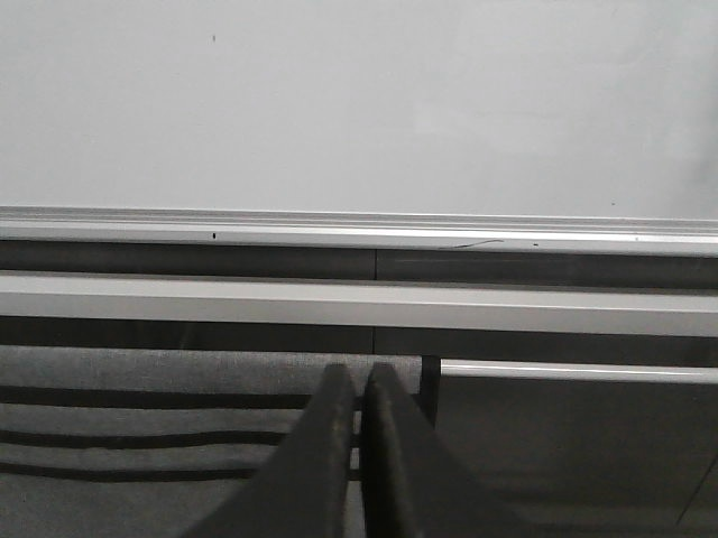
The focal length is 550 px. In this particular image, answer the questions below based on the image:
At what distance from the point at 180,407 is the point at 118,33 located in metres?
0.233

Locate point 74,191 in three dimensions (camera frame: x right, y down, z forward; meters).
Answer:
(-0.142, -0.028, 0.279)

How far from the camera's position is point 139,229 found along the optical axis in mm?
285

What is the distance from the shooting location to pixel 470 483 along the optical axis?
72mm

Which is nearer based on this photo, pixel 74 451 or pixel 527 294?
pixel 527 294

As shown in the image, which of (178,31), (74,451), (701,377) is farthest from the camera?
(74,451)

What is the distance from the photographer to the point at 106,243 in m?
0.300

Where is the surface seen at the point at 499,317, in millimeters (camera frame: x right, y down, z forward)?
(78, 40, 309)

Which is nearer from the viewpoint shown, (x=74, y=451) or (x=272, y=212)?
(x=272, y=212)

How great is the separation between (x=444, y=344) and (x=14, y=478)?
0.338 metres

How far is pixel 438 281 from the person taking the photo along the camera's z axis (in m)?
0.314

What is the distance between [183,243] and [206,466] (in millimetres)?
190

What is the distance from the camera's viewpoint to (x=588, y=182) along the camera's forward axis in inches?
10.38

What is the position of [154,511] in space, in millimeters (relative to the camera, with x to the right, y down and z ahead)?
(-160, 207, 435)

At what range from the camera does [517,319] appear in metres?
0.309

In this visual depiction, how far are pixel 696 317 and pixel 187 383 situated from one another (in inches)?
11.76

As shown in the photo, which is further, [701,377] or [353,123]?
[701,377]

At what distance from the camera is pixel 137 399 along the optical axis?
35.9 centimetres

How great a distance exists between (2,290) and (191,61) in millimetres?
181

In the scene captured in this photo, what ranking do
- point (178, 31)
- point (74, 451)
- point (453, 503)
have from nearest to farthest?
point (453, 503)
point (178, 31)
point (74, 451)

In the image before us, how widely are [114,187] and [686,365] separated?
0.341 meters

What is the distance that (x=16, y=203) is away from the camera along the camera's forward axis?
28.4 centimetres

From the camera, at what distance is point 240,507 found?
0.215ft
